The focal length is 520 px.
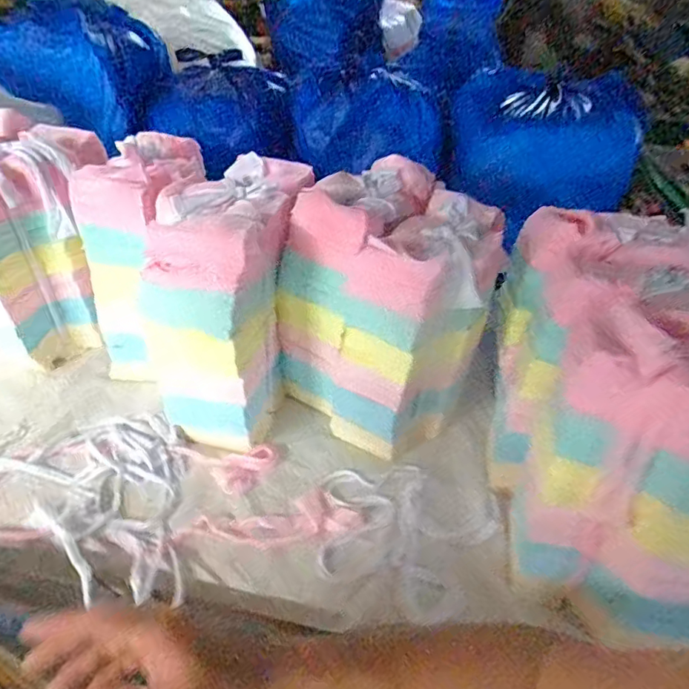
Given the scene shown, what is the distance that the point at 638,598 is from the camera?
0.528 meters

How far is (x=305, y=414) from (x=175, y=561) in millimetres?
298

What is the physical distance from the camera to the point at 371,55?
2151 mm

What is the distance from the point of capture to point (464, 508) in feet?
2.298

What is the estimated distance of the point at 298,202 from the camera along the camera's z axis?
710 mm

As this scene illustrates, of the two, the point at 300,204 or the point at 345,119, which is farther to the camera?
the point at 345,119

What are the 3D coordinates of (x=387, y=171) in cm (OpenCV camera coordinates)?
(6.6, -26.4, 79.7)

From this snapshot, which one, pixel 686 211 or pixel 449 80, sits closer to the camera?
pixel 686 211

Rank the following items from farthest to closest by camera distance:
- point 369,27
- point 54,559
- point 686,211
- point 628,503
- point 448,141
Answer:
point 369,27 > point 448,141 > point 686,211 > point 54,559 > point 628,503

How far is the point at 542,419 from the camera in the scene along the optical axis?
0.593m

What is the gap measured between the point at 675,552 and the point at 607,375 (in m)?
0.194

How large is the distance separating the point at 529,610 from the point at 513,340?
35.1 centimetres

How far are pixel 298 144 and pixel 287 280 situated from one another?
0.755m

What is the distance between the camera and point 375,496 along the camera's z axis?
0.710m

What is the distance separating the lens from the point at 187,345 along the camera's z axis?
2.214 feet

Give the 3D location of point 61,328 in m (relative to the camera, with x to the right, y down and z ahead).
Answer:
(-0.490, -0.028, 0.902)

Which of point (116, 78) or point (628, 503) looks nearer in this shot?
point (628, 503)

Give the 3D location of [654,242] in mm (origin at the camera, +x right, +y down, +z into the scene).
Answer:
(402, -133, 676)

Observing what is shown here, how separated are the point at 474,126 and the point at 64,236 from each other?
3.003 feet

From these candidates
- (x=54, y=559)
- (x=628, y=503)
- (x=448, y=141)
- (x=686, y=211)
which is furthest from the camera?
(x=448, y=141)

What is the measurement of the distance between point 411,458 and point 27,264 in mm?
673

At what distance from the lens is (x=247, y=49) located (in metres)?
2.293

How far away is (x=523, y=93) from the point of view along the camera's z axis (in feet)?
3.616
